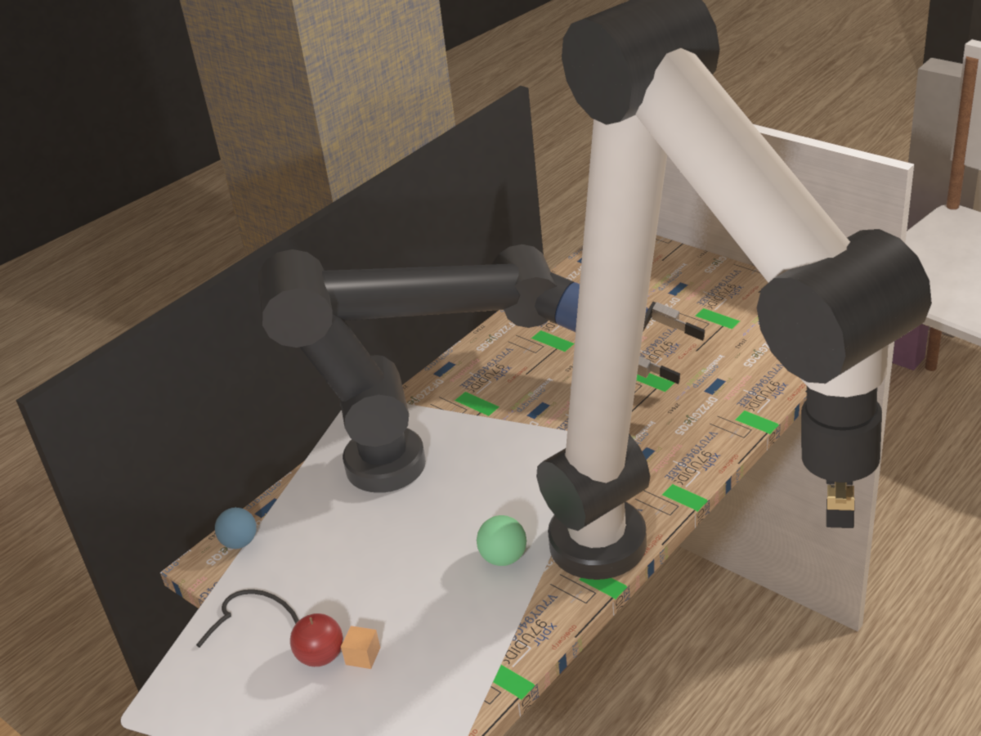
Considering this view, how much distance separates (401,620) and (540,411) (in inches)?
17.48

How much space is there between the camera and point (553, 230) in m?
3.852

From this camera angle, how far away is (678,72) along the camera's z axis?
1.128m

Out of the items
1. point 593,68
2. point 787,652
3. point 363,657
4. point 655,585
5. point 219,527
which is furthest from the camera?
point 655,585

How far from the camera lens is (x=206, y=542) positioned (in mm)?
1785

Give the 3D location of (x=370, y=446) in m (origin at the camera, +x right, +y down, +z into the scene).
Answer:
(-0.170, 0.112, 1.806)

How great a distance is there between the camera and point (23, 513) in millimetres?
3064

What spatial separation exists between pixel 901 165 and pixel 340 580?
3.383ft

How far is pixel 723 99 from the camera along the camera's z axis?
112.4cm

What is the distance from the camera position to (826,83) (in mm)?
4450

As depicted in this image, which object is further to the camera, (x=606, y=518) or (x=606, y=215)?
(x=606, y=518)

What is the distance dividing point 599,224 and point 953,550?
5.598ft

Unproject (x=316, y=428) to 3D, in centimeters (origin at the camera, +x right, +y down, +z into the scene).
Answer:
(-30.2, 10.6, 220.5)

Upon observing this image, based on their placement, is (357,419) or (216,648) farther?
(357,419)

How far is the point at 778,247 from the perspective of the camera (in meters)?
1.081

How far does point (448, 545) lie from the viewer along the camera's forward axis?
1.731 metres

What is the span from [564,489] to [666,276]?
2.361 feet

